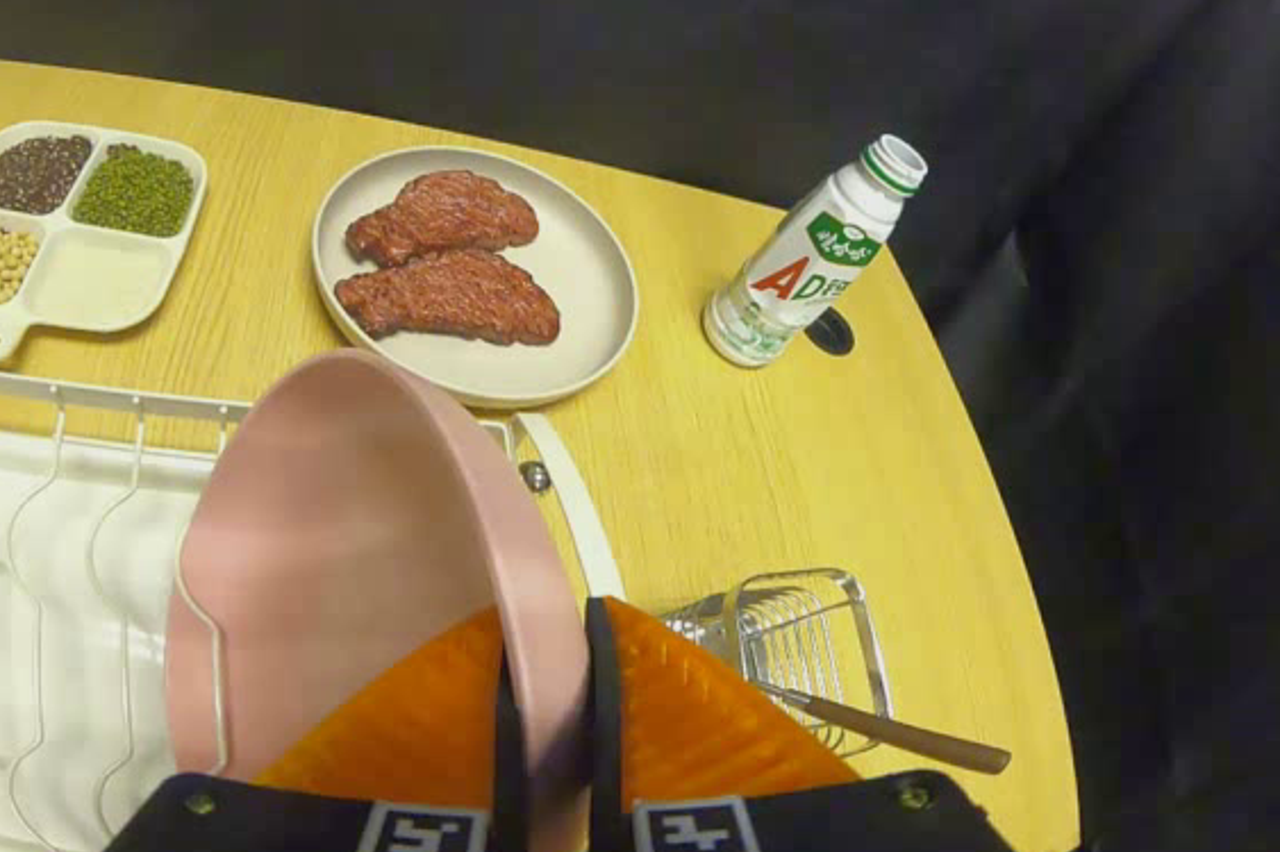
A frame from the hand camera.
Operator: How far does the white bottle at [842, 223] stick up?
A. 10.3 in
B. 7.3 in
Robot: B. 7.3 in
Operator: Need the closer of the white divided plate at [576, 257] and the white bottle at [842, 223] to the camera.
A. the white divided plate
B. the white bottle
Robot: B. the white bottle
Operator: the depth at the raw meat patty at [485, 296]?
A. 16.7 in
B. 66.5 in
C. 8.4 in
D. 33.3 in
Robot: A. 16.7 in
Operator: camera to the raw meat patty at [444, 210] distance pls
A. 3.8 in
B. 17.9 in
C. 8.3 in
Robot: B. 17.9 in
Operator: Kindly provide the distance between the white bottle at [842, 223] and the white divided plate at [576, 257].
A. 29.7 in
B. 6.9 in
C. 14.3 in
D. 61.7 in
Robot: B. 6.9 in
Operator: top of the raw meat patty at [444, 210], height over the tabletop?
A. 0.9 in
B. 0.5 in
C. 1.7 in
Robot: A. 0.9 in
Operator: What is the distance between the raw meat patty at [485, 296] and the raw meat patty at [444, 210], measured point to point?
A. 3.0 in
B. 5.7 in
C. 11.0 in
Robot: A. 3.0 in
